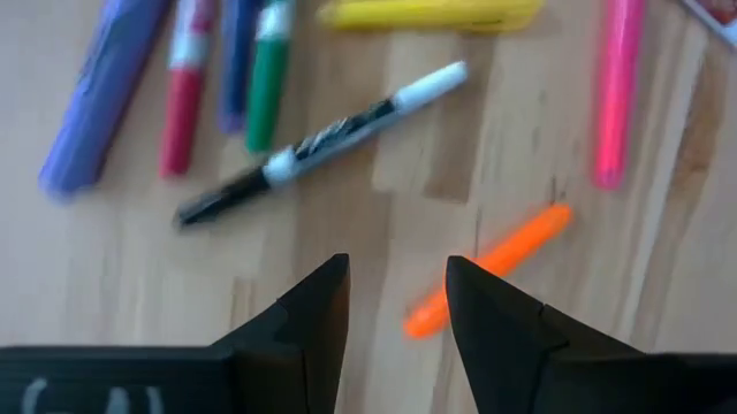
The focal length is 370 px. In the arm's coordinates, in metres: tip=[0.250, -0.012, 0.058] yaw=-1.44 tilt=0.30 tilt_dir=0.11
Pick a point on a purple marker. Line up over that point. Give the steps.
Purple marker: at (119, 51)
Spot straight below the gripper: (393, 247)
Offset right in the image ≈ -0.108 m
Offset up in the image ≈ 0.081 m
Image right, in the arm's axes = (cos(yaw), sin(yaw)) = (cos(-1.44), sin(-1.44)) = (0.130, -0.991)
Image up, in the arm's axes = (-sin(yaw), cos(yaw)) = (0.991, 0.130)
Move = offset right × image right + offset up × image up = -0.108 × (0.130, -0.991) + 0.081 × (0.991, 0.130) = (0.066, 0.118) m
Target = tip + move = (0.250, -0.012) + (0.066, 0.118) = (0.316, 0.106) m
Distance to move = √(0.066² + 0.118²) = 0.135 m
Already lined up (within 0.02 m)? 0.135 ≥ 0.02, so no
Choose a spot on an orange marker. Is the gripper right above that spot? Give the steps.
Orange marker: at (428, 320)
Spot straight below the gripper: (393, 247)
Offset right in the image ≈ 0.015 m
Offset up in the image ≈ -0.032 m
Image right, in the arm's axes = (cos(yaw), sin(yaw)) = (cos(-1.44), sin(-1.44)) = (0.130, -0.991)
Image up, in the arm's axes = (-sin(yaw), cos(yaw)) = (0.991, 0.130)
Move = offset right × image right + offset up × image up = 0.015 × (0.130, -0.991) + (-0.032) × (0.991, 0.130) = (-0.030, -0.019) m
Target = tip + move = (0.250, -0.012) + (-0.030, -0.019) = (0.220, -0.031) m
Distance to move = √((-0.030)² + (-0.019)²) = 0.036 m
Lined up (within 0.02 m)? 0.036 ≥ 0.02, so no
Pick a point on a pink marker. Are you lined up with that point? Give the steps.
Pink marker: at (610, 133)
Spot straight below the gripper: (393, 247)
Offset right in the image ≈ 0.091 m
Offset up in the image ≈ 0.049 m
Image right, in the arm's axes = (cos(yaw), sin(yaw)) = (cos(-1.44), sin(-1.44)) = (0.130, -0.991)
Image up, in the arm's axes = (-sin(yaw), cos(yaw)) = (0.991, 0.130)
Move = offset right × image right + offset up × image up = 0.091 × (0.130, -0.991) + 0.049 × (0.991, 0.130) = (0.060, -0.084) m
Target = tip + move = (0.250, -0.012) + (0.060, -0.084) = (0.310, -0.096) m
Distance to move = √(0.060² + (-0.084)²) = 0.103 m
Lined up (within 0.02 m)? 0.103 ≥ 0.02, so no
